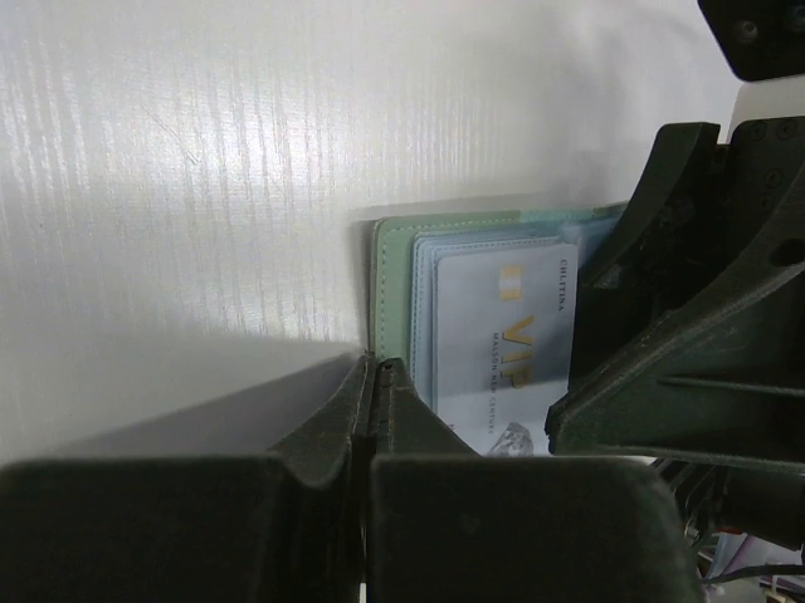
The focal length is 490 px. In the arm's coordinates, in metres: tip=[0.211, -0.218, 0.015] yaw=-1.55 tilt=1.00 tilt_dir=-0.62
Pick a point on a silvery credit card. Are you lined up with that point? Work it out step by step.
Silvery credit card: pixel (505, 314)
Spot straight below the gripper: (372, 366)
Error right in the image ≈ 0.037 m
Error up in the image ≈ 0.015 m
Image right, in the arm's axes = (cos(yaw), sin(yaw)) = (cos(-1.55), sin(-1.55)) = (0.021, -1.000)
Image up, in the arm's axes = (-sin(yaw), cos(yaw)) = (1.000, 0.021)
Move = error right * image right + error up * image up = 0.037 * (0.021, -1.000) + 0.015 * (1.000, 0.021) = (0.016, -0.037) m
New position = tip + move = (0.211, -0.218) + (0.016, -0.037) = (0.227, -0.255) m
Length of the move = sqrt(0.016^2 + (-0.037)^2) = 0.040 m
Lined up (within 0.02 m)? 0.040 >= 0.02, so no
